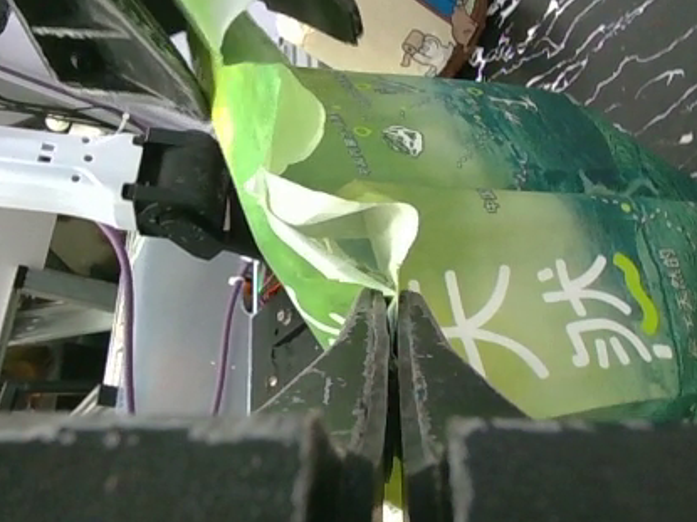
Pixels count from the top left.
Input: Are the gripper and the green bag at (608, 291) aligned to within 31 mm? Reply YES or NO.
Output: NO
